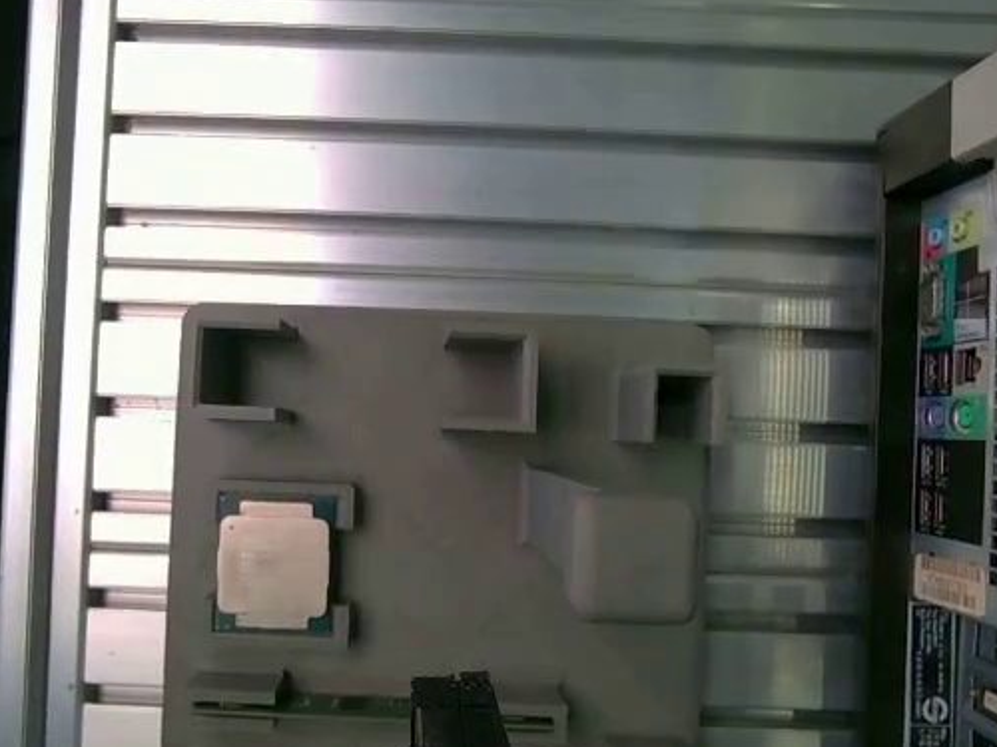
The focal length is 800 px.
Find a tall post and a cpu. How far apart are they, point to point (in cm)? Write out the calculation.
Tall post: at (611, 540), depth ≈ 18.3 cm
Cpu: at (272, 566), depth ≈ 30.7 cm
Difference in the image plane ≈ 10.4 cm
Depth difference = 30.7 − 18.3 = 12.4 cm
Total distance = √(difference in the image plane² + depth difference²) = √(10.4² + 12.4²) = 16.2 cm
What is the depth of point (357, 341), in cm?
32.5
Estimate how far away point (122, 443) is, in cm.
33.1
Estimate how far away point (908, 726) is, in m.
0.309
